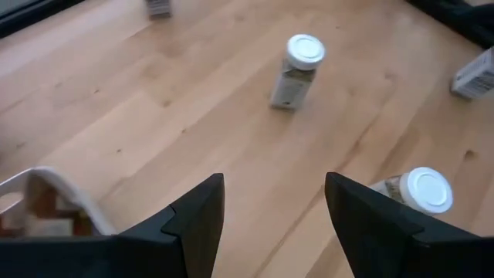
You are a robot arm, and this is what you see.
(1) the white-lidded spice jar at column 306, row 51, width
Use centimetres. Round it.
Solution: around 4 cm
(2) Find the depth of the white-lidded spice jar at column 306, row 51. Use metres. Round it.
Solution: around 0.29 m
